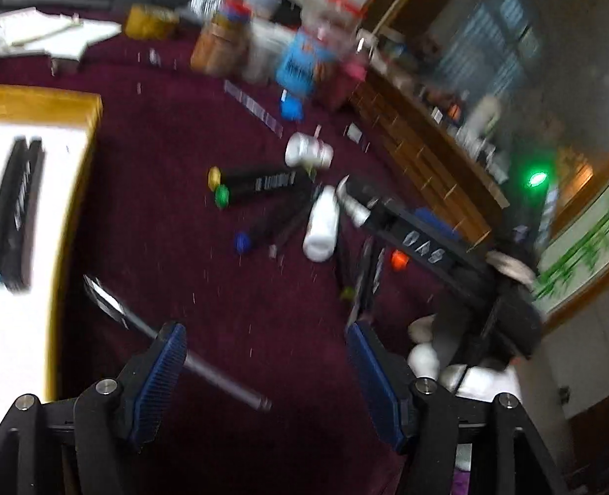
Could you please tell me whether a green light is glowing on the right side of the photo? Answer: Yes, a green light is glowing.
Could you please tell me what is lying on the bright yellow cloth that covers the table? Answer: The cloth is actually dark purple or maroon, not yellow.
Which object lies further away from the lens, the gold-rimmed white tray at (75, 200) or pixel (372, 23)? Reply in plain English. Answer: Of the pair the gold-rimmed white tray at (75, 200) and pixel (372, 23), the one farther out is pixel (372, 23).
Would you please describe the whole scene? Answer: A table covered in a dark cloth holds a scattering of markers, pens and small white bottles, with jars and other containers toward the back. On the left is part of a white surface with a yellow-gold edge and dark, stick-like items on it. Black gripper jaws with blue pads reach in from the bottom, and another black robotic device with a lit indicator stands on the right.
So how far away from us is the thin silver pen at (219, 380) in this picture? Reply in plain English. Answer: The distance between the lens and the thin silver pen at (219, 380) is 173 millimeters.
Given pixel (147, 55) and pixel (39, 222), return the one closer to the camera. Reply in plain English. Answer: Comparing pixel (147, 55) with pixel (39, 222), the nearer to the camera is pixel (39, 222).
